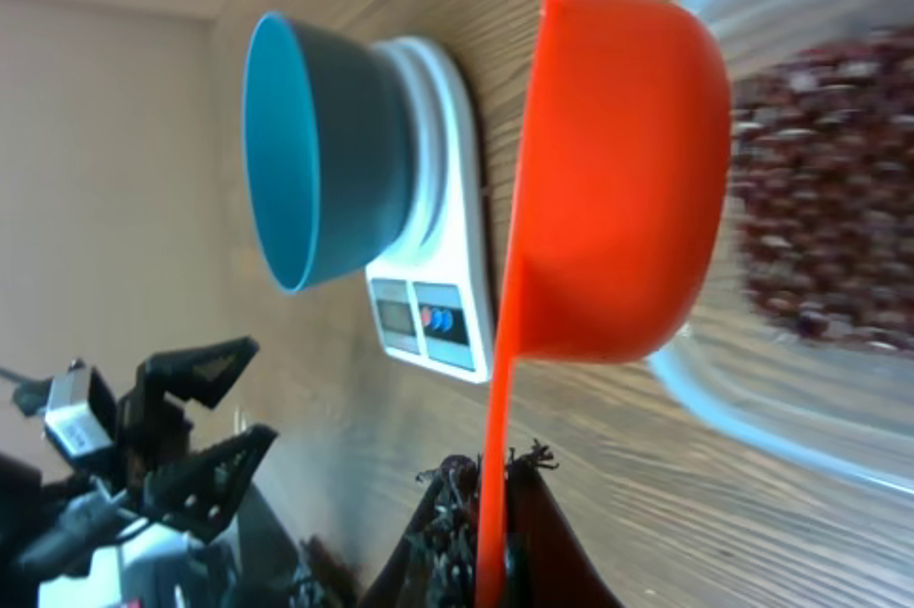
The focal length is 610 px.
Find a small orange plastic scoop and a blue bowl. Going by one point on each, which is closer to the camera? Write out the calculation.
Small orange plastic scoop: at (627, 106), depth ≈ 9.8 cm
Blue bowl: at (325, 116), depth ≈ 30.8 cm
Depths: 9.8 < 30.8
Answer: small orange plastic scoop
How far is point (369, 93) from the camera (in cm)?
33.1
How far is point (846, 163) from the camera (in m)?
0.162
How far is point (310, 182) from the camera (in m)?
0.452
